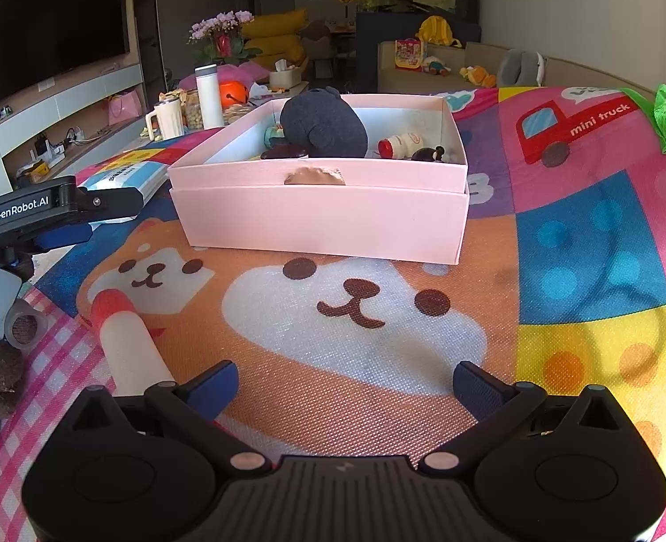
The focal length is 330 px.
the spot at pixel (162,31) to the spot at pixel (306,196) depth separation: 2136 mm
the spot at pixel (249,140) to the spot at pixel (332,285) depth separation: 100 mm
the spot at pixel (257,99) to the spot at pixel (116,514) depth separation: 1228 mm
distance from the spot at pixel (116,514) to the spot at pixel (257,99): 1483 mm
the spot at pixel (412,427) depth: 128 mm
